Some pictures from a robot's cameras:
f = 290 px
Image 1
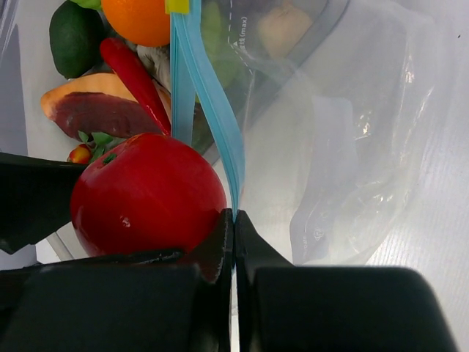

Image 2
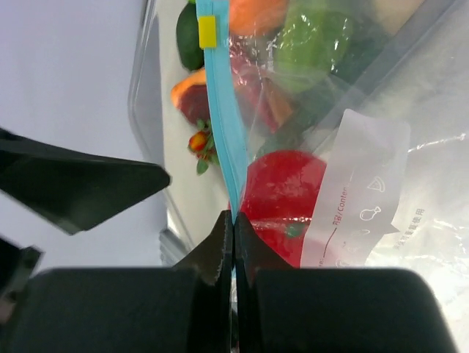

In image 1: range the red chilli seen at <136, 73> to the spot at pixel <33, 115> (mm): 279
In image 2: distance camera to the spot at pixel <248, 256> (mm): 86
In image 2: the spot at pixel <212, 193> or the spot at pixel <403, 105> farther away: spot at pixel <212, 193>
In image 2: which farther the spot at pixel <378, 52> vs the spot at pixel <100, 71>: spot at pixel <100, 71>
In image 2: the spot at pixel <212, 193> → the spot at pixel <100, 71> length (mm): 320
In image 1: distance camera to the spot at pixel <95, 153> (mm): 383
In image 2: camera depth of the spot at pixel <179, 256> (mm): 675
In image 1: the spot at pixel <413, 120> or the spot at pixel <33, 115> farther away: spot at pixel <33, 115>
